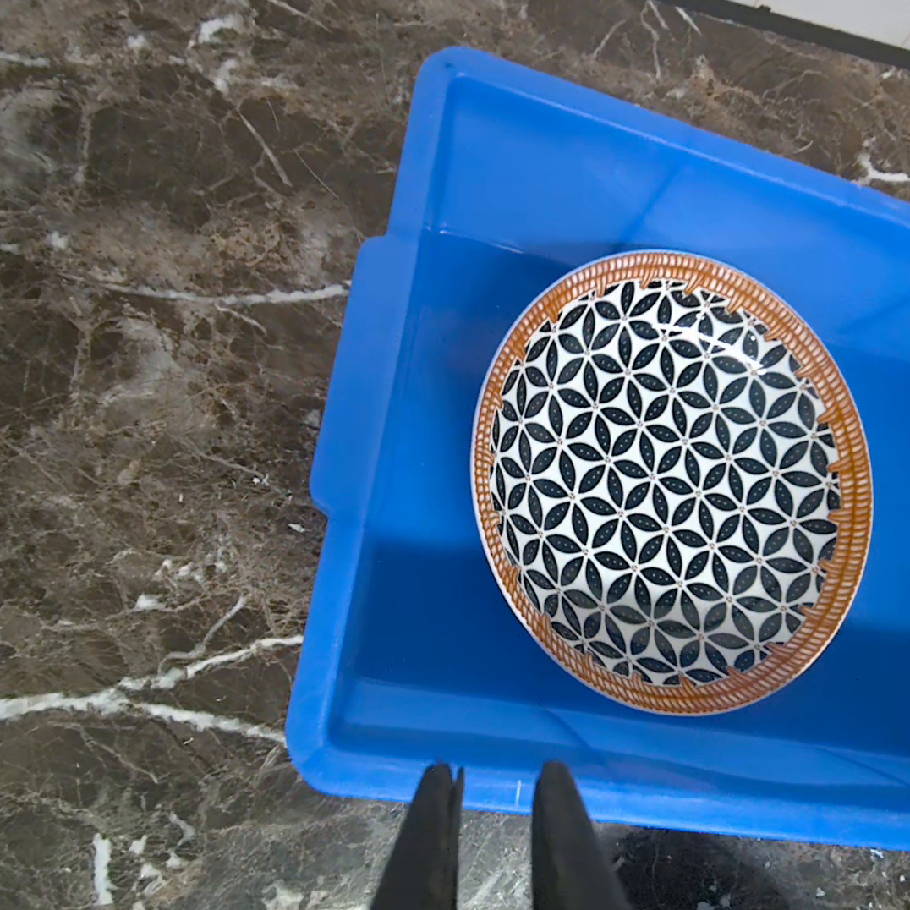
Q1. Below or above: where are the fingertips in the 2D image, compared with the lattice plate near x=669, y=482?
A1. Below

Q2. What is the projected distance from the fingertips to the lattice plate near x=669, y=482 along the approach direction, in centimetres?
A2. Around 19.9 cm

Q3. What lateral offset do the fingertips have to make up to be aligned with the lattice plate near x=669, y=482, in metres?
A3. Right 0.093 m

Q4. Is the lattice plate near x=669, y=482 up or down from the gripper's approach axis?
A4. Down

